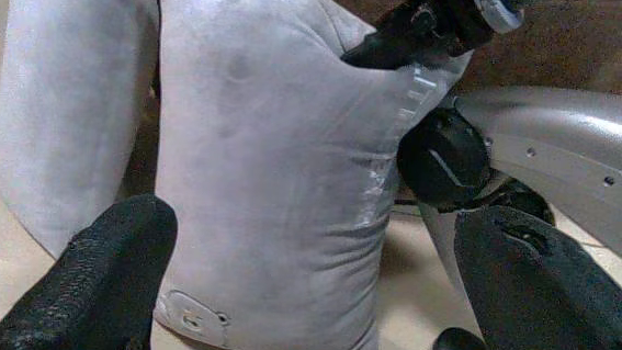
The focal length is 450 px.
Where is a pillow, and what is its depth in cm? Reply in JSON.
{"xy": [79, 59], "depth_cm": 47.6}
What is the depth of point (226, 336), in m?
0.484
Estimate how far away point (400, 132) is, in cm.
35.8
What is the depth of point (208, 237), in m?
0.429
